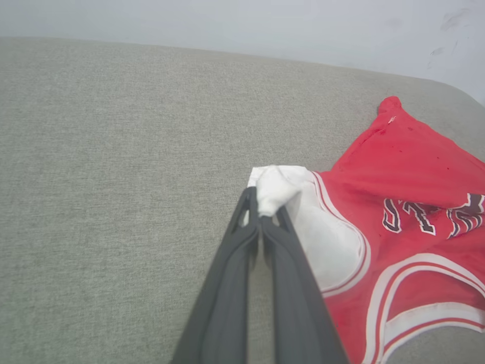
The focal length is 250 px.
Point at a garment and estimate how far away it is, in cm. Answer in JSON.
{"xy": [424, 236], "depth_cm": 24.4}
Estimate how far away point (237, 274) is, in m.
0.066
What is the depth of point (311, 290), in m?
0.062
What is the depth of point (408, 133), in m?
0.349
